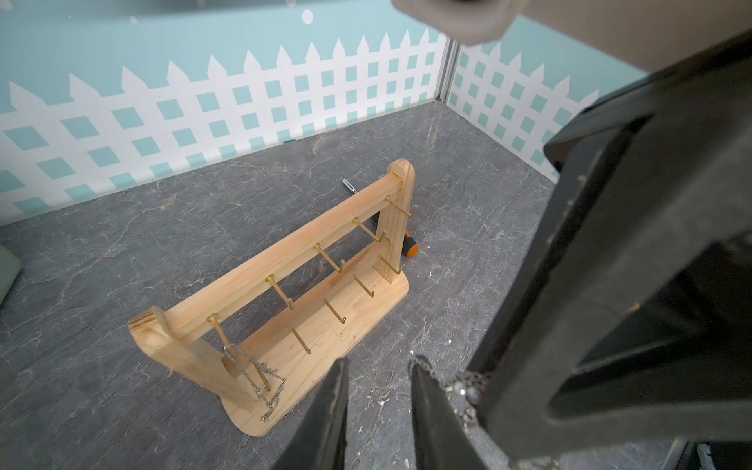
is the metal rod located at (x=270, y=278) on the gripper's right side No.
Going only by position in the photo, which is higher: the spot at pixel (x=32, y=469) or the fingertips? The fingertips.
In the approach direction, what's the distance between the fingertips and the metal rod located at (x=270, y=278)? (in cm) Approximately 8.8 centimeters.
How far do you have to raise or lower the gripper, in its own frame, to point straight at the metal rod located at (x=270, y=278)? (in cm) Down: 2.6 centimeters.
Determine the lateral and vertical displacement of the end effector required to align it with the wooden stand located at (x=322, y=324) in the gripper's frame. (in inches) Left: 2.8 inches; down: 6.3 inches.
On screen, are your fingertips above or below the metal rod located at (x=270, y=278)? Below.
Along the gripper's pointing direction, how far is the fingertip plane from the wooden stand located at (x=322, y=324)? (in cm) Approximately 18.0 centimeters.
